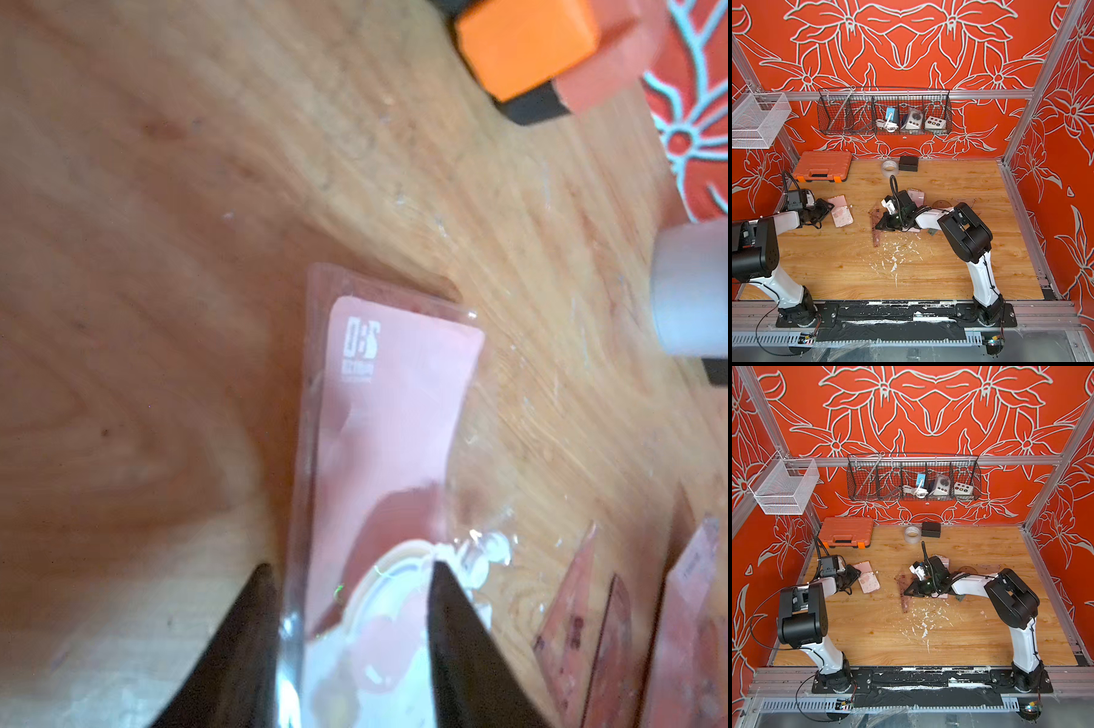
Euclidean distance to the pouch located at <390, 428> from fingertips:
5 cm
